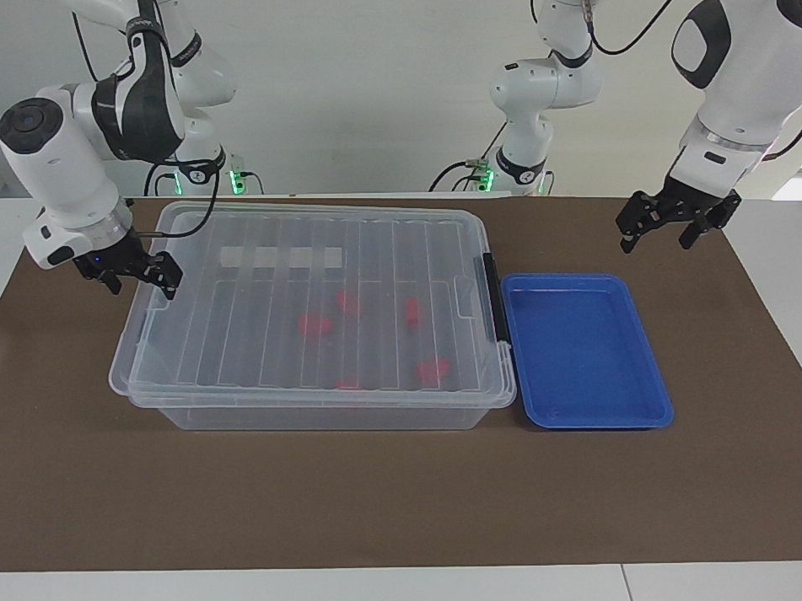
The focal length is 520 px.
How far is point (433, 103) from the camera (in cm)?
175.9
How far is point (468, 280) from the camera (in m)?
0.900
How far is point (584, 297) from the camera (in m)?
1.079
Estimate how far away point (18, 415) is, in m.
0.915
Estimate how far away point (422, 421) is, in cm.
92.1
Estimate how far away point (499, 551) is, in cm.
79.8
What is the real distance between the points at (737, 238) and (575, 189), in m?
0.959
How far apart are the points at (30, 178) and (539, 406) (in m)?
0.839
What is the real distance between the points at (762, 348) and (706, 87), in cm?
68.4
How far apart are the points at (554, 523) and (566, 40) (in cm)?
90.3
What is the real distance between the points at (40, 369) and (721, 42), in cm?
114.3
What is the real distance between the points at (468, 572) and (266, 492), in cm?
33.8
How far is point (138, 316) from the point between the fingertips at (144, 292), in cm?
4.2
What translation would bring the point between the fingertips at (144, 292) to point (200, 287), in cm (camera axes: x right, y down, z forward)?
8.3, -0.9, 2.4
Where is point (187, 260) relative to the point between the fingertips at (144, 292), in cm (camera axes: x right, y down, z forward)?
4.9, -5.6, 6.2
